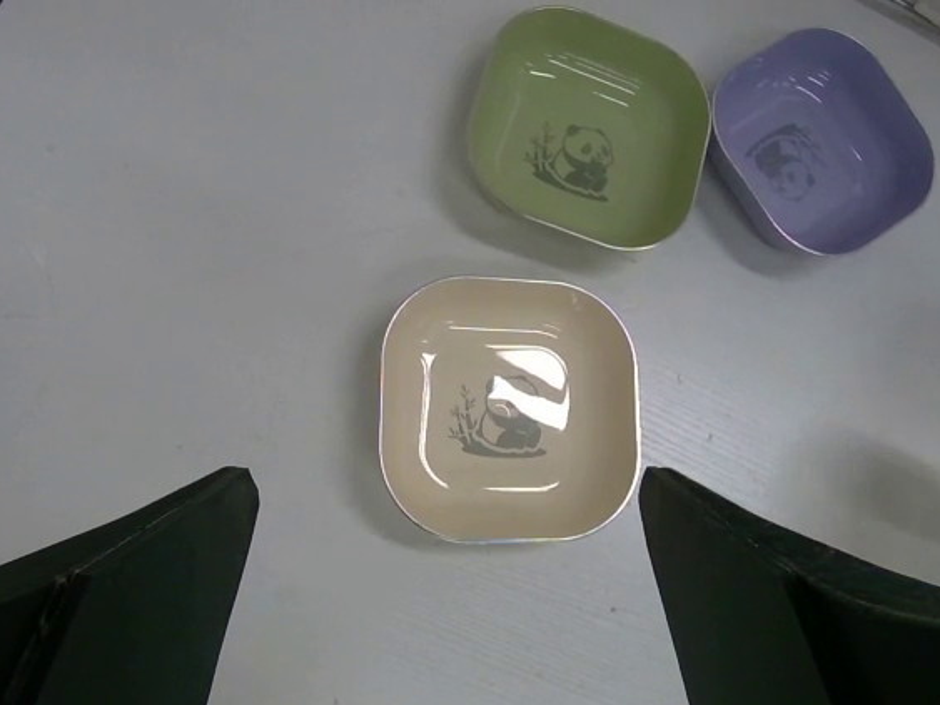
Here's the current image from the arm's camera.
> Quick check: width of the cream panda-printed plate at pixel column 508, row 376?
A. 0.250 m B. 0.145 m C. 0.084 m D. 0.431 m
B. 0.145 m
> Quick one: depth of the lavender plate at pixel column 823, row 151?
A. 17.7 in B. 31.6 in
A. 17.7 in
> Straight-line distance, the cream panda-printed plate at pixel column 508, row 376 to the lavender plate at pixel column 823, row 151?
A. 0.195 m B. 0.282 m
B. 0.282 m
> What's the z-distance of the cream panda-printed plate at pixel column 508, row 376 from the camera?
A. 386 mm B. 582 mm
A. 386 mm
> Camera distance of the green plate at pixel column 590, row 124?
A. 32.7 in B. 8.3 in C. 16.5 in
C. 16.5 in
